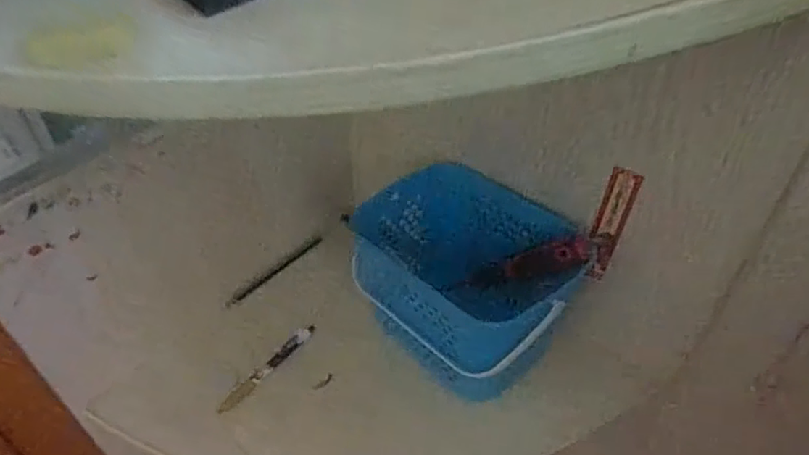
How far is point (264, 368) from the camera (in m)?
0.624
